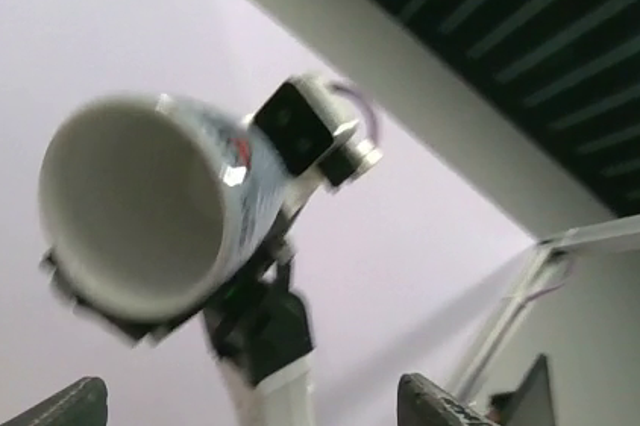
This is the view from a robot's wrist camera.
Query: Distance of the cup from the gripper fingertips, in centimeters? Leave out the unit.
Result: 9.0
